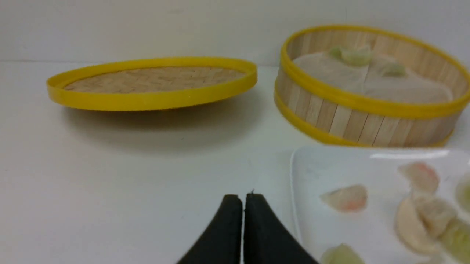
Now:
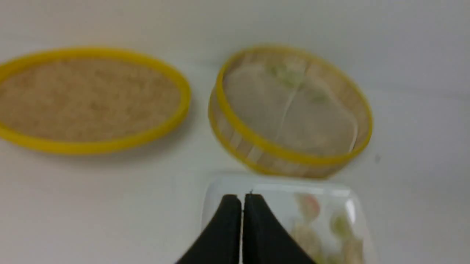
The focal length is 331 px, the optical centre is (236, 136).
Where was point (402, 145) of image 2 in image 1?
out of view
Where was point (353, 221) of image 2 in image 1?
out of view
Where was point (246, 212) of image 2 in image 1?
on the gripper
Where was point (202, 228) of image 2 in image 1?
[292, 197]
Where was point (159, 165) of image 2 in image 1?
[230, 146]
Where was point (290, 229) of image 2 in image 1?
[408, 194]
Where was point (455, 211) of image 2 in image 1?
out of view
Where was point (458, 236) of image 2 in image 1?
out of view
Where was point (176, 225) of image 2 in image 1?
hidden
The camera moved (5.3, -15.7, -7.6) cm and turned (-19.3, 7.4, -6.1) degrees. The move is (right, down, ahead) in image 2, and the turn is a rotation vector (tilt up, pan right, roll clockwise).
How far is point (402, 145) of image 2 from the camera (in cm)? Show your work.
Same point in image 1: out of view, so can't triangulate
Depth by eye ≈ 58.8 cm
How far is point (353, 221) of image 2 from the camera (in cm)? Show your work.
Same point in image 1: out of view, so can't triangulate
Depth by eye ≈ 45.1 cm
